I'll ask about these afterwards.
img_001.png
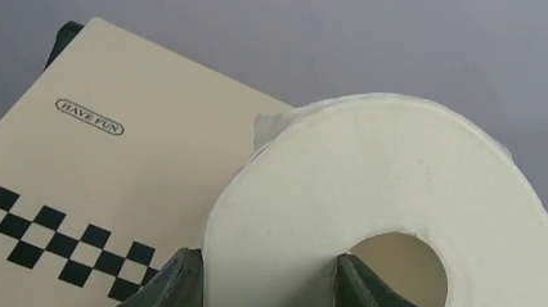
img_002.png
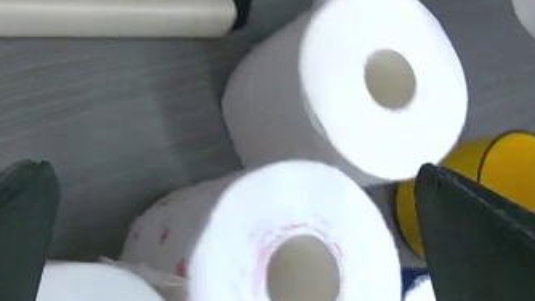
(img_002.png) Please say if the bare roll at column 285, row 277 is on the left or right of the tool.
right

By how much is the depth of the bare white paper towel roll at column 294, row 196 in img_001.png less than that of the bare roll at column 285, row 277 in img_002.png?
138 mm

